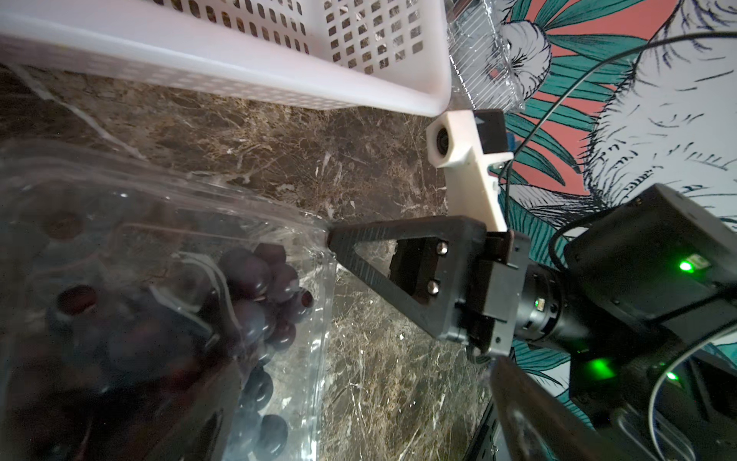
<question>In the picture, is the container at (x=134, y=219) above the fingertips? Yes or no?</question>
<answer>yes</answer>
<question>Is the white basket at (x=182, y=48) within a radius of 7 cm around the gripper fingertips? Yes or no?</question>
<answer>no</answer>
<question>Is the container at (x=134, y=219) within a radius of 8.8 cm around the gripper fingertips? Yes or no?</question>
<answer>no</answer>
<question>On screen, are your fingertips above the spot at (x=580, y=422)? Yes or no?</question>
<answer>yes</answer>
